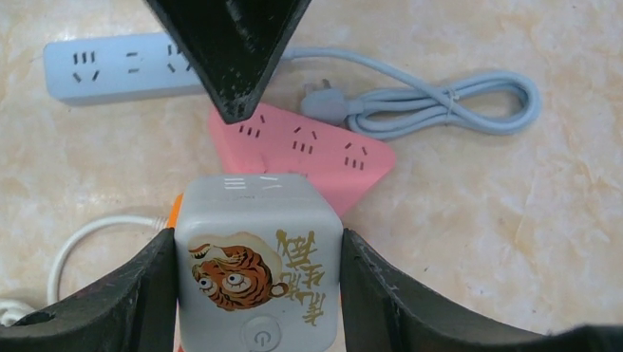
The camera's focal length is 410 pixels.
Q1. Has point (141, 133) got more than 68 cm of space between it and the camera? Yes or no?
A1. no

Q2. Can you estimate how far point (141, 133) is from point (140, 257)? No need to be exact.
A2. 24 cm

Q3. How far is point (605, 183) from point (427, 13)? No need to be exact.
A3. 23 cm

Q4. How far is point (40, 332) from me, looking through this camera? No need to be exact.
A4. 6 cm

